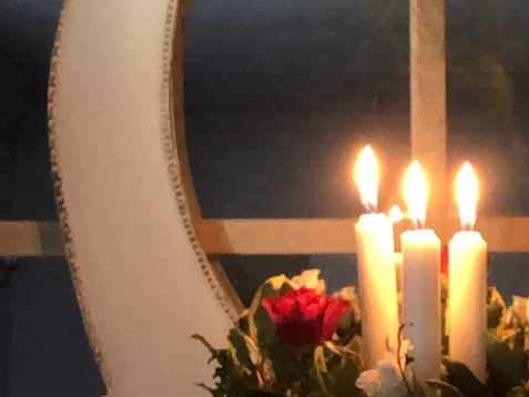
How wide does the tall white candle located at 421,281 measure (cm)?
2.2

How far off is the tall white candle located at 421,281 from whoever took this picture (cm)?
111.3

